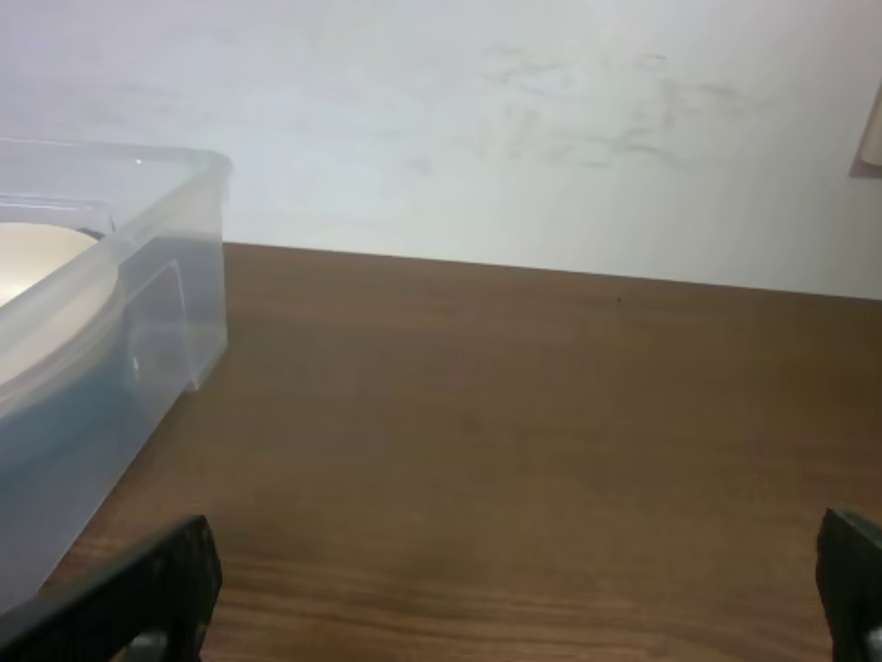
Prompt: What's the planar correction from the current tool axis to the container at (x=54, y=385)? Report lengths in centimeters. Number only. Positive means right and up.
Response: -20, -6

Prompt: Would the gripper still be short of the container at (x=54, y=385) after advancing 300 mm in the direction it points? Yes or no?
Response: no

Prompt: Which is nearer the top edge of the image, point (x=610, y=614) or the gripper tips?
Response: the gripper tips

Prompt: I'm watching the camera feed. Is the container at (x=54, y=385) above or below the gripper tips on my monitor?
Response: above

